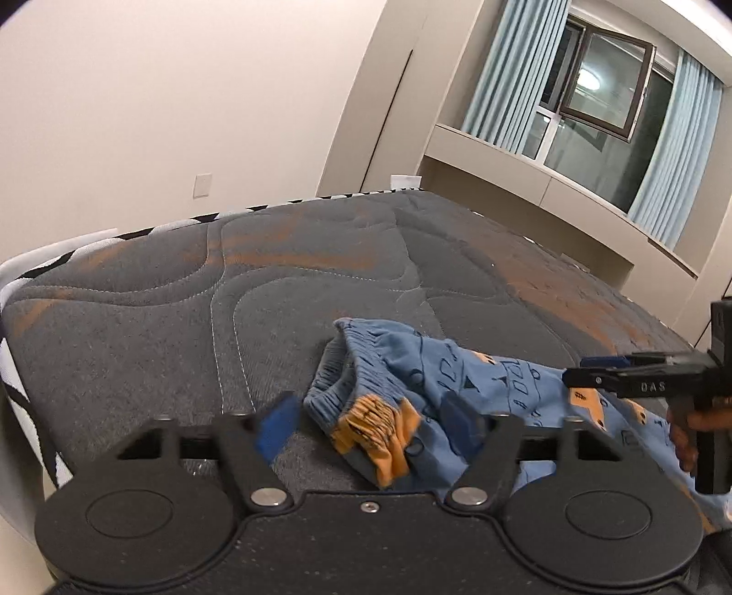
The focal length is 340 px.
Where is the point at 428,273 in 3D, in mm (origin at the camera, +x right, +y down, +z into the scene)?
(78, -57, 463)

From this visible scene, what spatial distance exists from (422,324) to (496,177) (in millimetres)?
1640

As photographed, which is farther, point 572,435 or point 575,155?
point 575,155

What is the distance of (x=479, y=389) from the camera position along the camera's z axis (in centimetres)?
22.1

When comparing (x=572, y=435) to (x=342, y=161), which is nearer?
(x=572, y=435)

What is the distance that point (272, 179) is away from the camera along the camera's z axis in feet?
5.32

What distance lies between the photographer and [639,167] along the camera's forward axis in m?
1.89

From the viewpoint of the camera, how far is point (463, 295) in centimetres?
44.4

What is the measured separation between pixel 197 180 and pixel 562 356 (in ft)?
4.57

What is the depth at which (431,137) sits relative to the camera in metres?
1.69

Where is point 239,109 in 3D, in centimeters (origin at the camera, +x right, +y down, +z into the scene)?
(-55.5, -86.5, 117.2)

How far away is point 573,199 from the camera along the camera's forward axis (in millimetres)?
1527

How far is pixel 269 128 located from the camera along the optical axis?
1.39m

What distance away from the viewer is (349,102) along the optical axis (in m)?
1.76

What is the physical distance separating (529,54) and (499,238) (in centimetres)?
178.0

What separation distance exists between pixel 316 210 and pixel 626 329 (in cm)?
78.3

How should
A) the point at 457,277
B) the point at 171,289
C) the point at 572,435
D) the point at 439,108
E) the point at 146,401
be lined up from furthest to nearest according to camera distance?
1. the point at 439,108
2. the point at 457,277
3. the point at 171,289
4. the point at 146,401
5. the point at 572,435

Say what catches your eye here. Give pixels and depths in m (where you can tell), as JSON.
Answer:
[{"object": "grey mattress", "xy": [320, 293], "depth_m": 0.308}, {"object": "curtained window", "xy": [595, 92]}]
